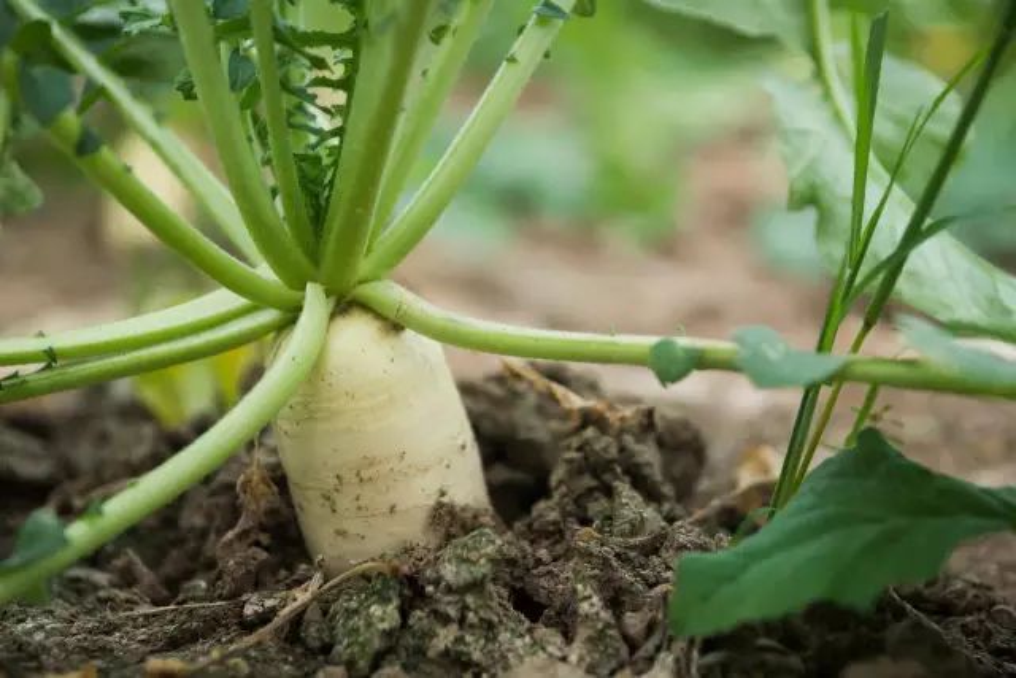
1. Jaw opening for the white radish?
about 8.0cm
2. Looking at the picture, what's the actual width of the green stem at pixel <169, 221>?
about 1.1cm
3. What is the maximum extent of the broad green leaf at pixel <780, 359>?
about 3.3cm
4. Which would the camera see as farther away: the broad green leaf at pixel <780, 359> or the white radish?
the white radish
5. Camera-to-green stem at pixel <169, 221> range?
about 69.3cm
